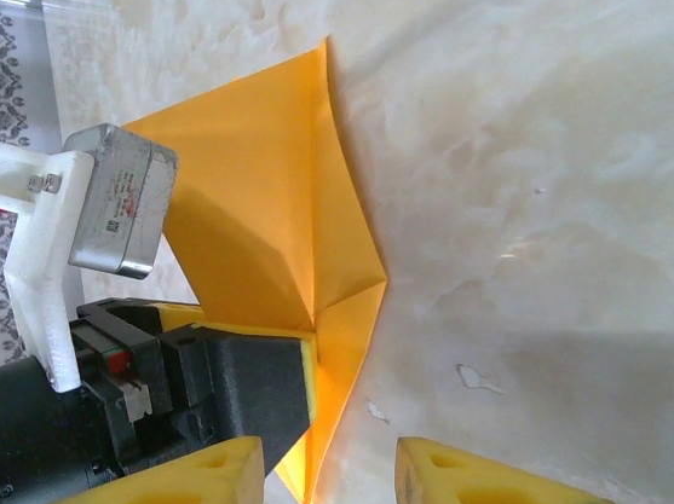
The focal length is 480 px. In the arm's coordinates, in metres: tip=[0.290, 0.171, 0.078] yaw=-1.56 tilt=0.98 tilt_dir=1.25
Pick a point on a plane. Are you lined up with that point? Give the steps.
Plane: at (292, 216)
Spot straight below the gripper: (527, 382)
Gap right in the picture ~ -0.100 m
Gap up in the picture ~ 0.043 m
Picture right, in the arm's axes = (cos(yaw), sin(yaw)) = (cos(-1.56), sin(-1.56)) = (0.011, -1.000)
Picture up, in the arm's axes = (-sin(yaw), cos(yaw)) = (1.000, 0.011)
Move = gap right * picture right + gap up * picture up = -0.100 * (0.011, -1.000) + 0.043 * (1.000, 0.011) = (0.042, 0.100) m
Target = tip + move = (0.290, 0.171) + (0.042, 0.100) = (0.332, 0.271) m
Distance to move = sqrt(0.042**2 + 0.100**2) = 0.108 m
Lined up (within 0.02 m)? 0.108 >= 0.02, so no
